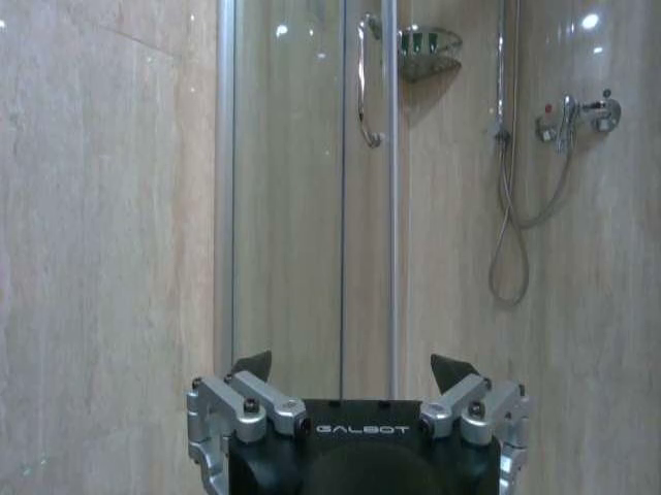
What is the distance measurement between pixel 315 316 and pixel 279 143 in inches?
11.33

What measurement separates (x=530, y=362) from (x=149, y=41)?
127.8 centimetres

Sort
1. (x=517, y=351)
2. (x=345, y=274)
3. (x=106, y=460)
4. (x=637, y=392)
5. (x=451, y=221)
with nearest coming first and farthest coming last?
1. (x=345, y=274)
2. (x=106, y=460)
3. (x=637, y=392)
4. (x=517, y=351)
5. (x=451, y=221)

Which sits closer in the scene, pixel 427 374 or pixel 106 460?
pixel 106 460

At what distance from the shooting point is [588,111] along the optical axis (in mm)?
994

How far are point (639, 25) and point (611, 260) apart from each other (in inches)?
19.87

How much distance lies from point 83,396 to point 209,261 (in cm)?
31.1

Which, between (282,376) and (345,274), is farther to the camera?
(282,376)

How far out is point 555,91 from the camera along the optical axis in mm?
1096

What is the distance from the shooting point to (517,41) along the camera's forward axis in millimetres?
1170

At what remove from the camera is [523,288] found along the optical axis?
1.141 meters

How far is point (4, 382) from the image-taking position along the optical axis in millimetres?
559

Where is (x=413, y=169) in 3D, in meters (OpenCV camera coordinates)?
(0.329, -0.258, 1.439)

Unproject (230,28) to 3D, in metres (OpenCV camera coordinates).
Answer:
(-0.256, -0.402, 0.811)

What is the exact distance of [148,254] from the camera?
2.332ft

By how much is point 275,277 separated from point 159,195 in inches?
11.32

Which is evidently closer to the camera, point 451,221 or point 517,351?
point 517,351

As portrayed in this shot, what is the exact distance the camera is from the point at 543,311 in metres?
1.099

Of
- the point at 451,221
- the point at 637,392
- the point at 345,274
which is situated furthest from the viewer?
the point at 451,221

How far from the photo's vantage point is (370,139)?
1.802 ft

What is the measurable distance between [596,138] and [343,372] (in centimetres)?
98.7

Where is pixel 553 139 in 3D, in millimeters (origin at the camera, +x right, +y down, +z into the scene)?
(698, -267, 1083)

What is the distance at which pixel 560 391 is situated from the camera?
3.485ft
